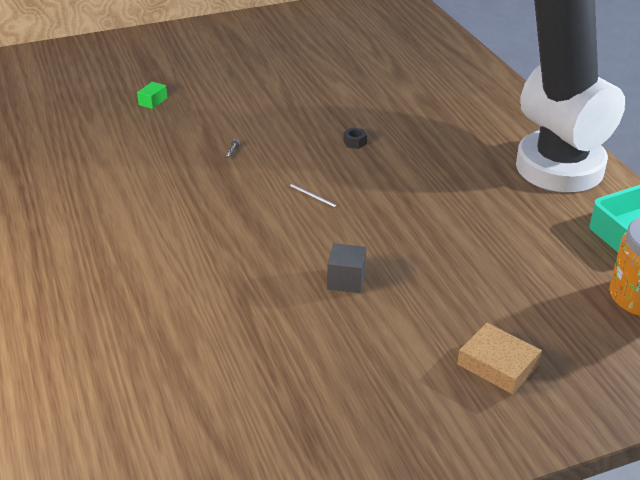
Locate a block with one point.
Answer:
(346, 268)

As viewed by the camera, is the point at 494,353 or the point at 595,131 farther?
the point at 595,131

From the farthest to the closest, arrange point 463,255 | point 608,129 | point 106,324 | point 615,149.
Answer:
point 615,149, point 608,129, point 463,255, point 106,324

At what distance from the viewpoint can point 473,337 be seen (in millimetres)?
1036

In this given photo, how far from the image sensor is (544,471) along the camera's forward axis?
0.918 m

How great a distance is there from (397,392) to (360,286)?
6.60 inches

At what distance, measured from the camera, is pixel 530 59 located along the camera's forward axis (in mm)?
3690

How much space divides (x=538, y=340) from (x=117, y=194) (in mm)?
618

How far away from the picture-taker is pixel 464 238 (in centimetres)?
122.0

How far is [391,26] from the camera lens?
1.738 meters

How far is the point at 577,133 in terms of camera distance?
4.056 feet

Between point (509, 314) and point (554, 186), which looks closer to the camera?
point (509, 314)

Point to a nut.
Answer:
(355,138)

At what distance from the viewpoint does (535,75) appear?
4.187 feet

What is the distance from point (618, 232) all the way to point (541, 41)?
267 mm

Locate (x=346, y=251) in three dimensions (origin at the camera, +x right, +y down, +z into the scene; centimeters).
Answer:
(3.3, 1.4, 113.1)

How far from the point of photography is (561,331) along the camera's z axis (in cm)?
107.8

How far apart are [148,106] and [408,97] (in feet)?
1.405

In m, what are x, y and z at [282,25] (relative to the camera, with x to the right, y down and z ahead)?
(-0.071, -0.408, 1.742)
